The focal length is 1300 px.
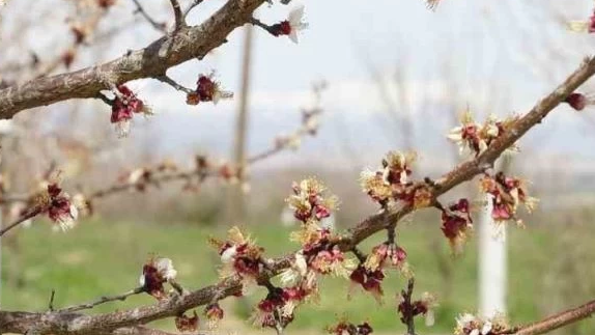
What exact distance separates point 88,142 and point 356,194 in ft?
32.0

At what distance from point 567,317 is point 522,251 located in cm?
1179

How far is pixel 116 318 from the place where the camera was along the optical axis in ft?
5.53

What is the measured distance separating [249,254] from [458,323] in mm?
278

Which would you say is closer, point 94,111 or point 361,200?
point 94,111

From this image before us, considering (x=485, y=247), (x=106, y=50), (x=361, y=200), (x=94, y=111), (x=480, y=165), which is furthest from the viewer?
(x=361, y=200)

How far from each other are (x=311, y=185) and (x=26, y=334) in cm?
48

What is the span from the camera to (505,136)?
1534 millimetres

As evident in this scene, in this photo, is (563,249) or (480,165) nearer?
(480,165)

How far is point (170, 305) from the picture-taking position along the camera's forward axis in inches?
66.3

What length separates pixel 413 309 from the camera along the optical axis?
1.66 m

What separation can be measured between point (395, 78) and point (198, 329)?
13508 mm

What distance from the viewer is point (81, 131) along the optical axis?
1364 cm

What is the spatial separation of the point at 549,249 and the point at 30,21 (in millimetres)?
5608

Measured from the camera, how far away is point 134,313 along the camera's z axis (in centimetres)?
169

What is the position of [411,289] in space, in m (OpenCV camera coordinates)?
(0.14, 0.15, 1.65)

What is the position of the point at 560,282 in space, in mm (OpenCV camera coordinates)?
(1415, 618, 7051)

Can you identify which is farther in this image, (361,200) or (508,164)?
(361,200)

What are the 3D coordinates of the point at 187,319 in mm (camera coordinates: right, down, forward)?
(-147, 202, 1725)

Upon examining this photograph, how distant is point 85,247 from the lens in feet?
55.8

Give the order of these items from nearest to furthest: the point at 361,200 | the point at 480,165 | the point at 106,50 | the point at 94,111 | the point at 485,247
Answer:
the point at 480,165
the point at 485,247
the point at 106,50
the point at 94,111
the point at 361,200

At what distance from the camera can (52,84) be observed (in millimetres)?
1734

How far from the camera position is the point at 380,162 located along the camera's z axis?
62.5 inches
